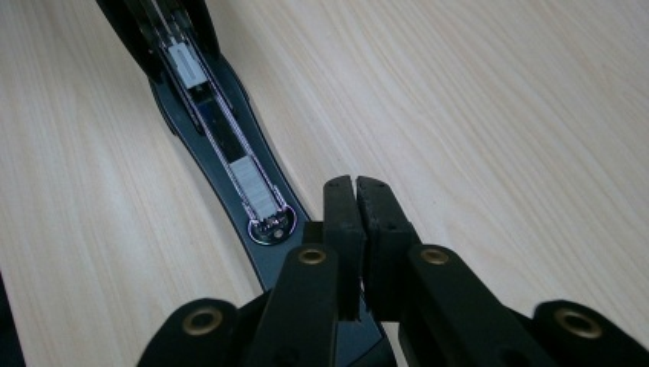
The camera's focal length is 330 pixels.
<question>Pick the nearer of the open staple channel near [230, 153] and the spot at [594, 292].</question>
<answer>The open staple channel near [230, 153] sits closer.</answer>
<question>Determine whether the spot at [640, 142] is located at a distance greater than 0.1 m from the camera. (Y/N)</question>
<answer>Y</answer>
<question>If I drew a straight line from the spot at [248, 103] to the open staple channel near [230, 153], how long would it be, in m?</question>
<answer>Around 0.044 m.</answer>
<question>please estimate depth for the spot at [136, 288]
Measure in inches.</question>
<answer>About 7.3 in.</answer>
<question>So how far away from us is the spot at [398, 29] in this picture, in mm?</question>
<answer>257 mm, roughly.</answer>
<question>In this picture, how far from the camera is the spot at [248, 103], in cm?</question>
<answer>I'd estimate 20.8 cm.</answer>
